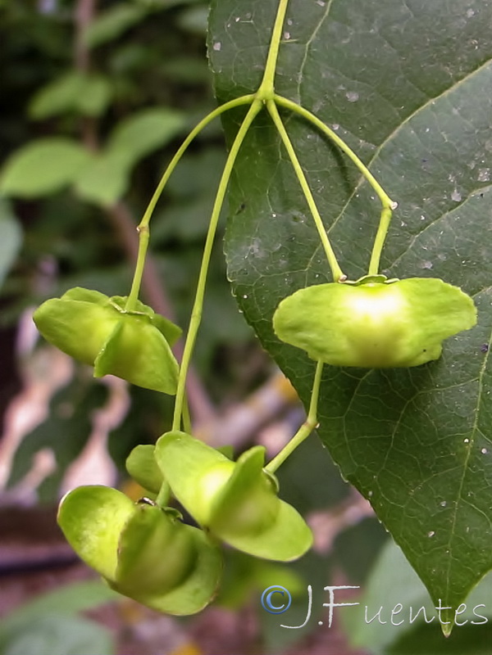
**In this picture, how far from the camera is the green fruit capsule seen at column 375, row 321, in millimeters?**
110 mm, roughly.

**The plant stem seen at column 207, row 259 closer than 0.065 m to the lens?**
no

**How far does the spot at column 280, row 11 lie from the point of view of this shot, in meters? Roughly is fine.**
0.13 m.

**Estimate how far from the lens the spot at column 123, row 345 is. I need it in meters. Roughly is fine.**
0.12 m from the camera.

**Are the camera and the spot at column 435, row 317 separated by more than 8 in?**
no

